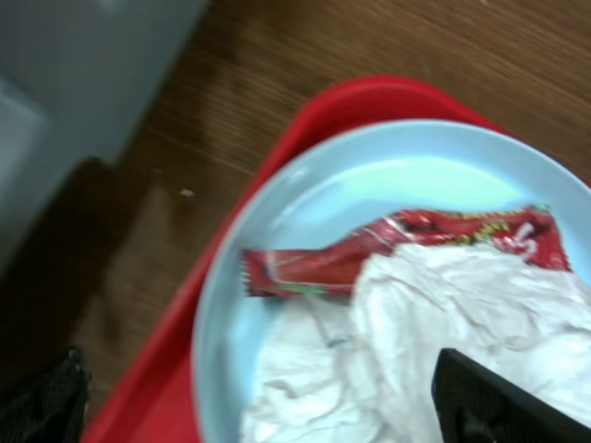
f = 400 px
Which one's further back, the point at [500, 101] or the point at [291, 323]? the point at [500, 101]
Between the point at [402, 31] and the point at [333, 25], what's the distance? A rough figure will do. around 35 mm
Need depth of the point at [277, 303] from the camera. A rough figure will do. around 173 mm
